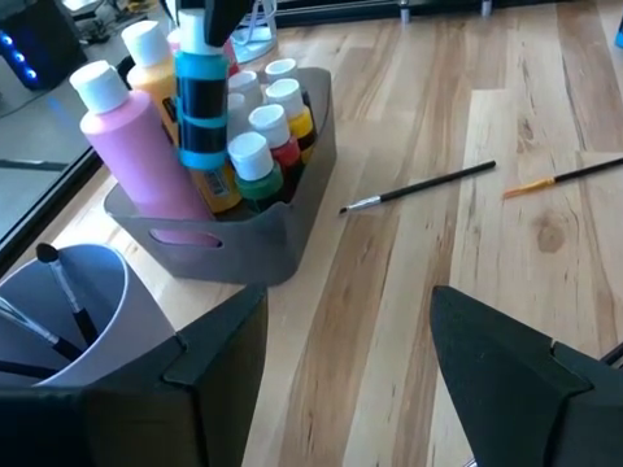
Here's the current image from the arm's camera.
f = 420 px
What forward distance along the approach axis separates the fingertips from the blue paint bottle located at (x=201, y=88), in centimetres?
That'd be 17.2cm.

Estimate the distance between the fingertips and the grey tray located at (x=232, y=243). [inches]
roughly 7.4in

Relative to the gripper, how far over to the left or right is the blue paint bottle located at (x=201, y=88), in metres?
That's 0.076m to the left.

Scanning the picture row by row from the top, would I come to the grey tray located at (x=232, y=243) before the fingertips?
Yes.

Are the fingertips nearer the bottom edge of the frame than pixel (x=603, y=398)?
No.

